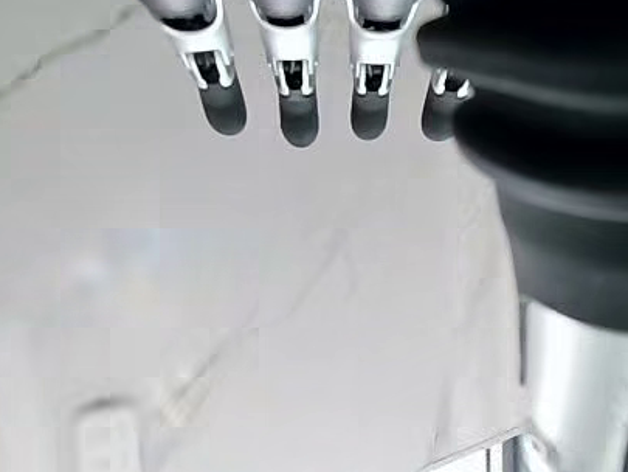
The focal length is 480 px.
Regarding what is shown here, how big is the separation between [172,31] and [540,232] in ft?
0.33

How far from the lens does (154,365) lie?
0.72 meters

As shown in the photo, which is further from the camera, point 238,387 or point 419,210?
point 419,210

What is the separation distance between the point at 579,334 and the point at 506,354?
1108 millimetres

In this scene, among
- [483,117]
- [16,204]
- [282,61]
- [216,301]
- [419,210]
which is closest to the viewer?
[483,117]

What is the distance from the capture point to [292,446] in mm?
832

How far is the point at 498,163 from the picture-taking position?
0.223ft

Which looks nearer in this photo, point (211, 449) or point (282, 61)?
point (282, 61)

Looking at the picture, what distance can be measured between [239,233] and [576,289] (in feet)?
2.34

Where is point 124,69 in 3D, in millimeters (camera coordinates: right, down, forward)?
(-249, -222, 679)

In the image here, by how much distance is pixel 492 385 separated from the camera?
1063mm

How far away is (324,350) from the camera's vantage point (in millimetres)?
851

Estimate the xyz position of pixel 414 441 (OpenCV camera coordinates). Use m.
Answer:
(0.200, 0.409, 0.961)

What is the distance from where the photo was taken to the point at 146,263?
27.80 inches

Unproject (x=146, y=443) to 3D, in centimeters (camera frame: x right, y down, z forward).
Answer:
(-23.3, 29.1, 72.2)

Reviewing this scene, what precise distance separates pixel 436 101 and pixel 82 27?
641mm

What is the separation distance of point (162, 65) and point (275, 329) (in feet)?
1.40

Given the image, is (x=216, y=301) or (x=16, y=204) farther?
(x=216, y=301)

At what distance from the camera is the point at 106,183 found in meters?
0.68

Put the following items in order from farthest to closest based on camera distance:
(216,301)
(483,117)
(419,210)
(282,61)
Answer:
(419,210)
(216,301)
(282,61)
(483,117)

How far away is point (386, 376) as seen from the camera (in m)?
0.92

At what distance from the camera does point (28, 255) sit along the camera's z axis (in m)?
0.64

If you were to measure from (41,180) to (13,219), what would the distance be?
2.19 inches
